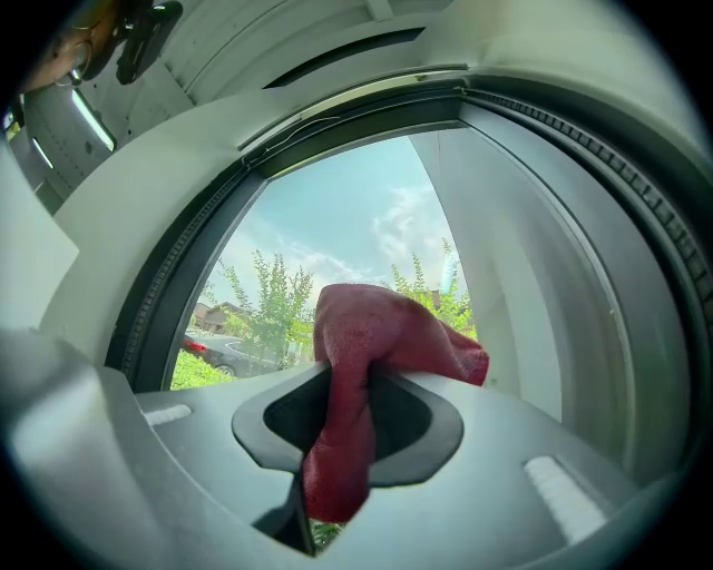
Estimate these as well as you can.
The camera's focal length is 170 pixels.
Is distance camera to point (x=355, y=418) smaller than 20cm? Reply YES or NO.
YES.

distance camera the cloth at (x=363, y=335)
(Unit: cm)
Around 9.9cm.

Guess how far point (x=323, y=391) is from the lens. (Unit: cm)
Around 8.8cm.

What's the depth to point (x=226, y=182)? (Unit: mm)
Around 384mm.

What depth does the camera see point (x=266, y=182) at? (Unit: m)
Around 0.521m.

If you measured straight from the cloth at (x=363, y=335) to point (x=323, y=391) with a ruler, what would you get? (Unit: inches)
Around 1.6in.

